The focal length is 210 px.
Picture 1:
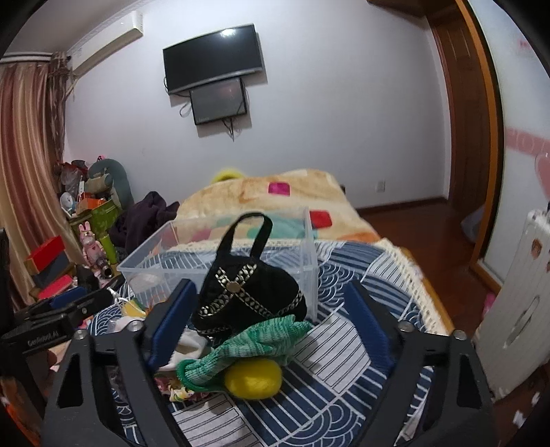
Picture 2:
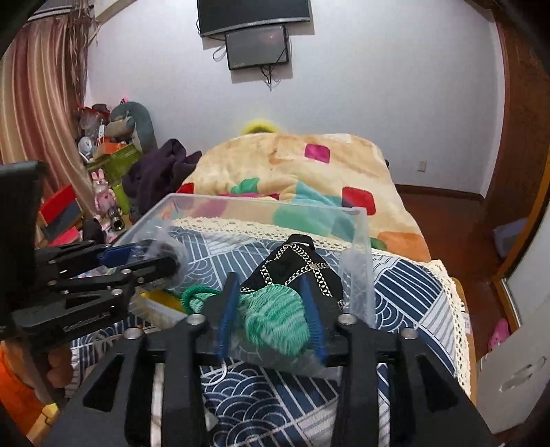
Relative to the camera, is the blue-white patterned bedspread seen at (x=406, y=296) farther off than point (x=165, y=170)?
No
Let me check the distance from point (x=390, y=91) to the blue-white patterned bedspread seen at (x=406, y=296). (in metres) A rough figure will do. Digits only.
1.48
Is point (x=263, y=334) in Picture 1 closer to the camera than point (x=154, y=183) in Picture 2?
Yes
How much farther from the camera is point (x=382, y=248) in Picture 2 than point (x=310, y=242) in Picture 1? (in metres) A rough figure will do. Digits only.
0.14
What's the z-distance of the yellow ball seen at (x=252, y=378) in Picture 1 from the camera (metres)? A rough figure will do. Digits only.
0.13
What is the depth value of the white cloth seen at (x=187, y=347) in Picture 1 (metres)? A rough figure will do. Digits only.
0.15
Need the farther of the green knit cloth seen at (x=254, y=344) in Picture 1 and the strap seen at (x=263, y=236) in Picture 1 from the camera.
strap
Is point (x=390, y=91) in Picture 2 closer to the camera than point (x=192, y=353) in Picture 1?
No
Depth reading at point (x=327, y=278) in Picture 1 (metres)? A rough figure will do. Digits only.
0.28
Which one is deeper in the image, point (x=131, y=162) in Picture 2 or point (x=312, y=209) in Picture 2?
point (x=131, y=162) in Picture 2
